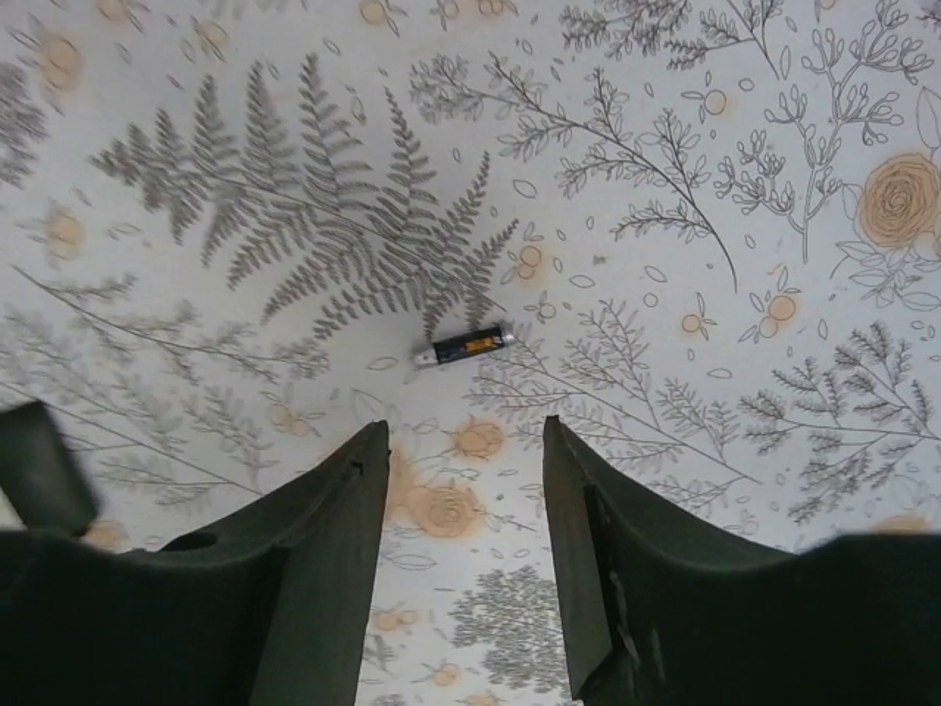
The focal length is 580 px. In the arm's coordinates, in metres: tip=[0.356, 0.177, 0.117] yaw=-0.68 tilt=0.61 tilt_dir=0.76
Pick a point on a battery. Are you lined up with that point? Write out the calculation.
Battery: at (497, 337)
Spot straight below the gripper: (448, 348)
Error right in the image ≈ 0.020 m
Error up in the image ≈ 0.004 m
Image right, in the arm's axes = (cos(yaw), sin(yaw)) = (cos(-0.68), sin(-0.68)) = (0.778, -0.629)
Image up, in the arm's axes = (-sin(yaw), cos(yaw)) = (0.629, 0.778)
Move = error right × image right + error up × image up = 0.020 × (0.778, -0.629) + 0.004 × (0.629, 0.778) = (0.018, -0.009) m
Goal = tip + move = (0.356, 0.177) + (0.018, -0.009) = (0.374, 0.168) m
Distance to move = √(0.018² + (-0.009)²) = 0.02012 m
Lined up (within 0.02 m)? 0.02012 ≥ 0.02, so no
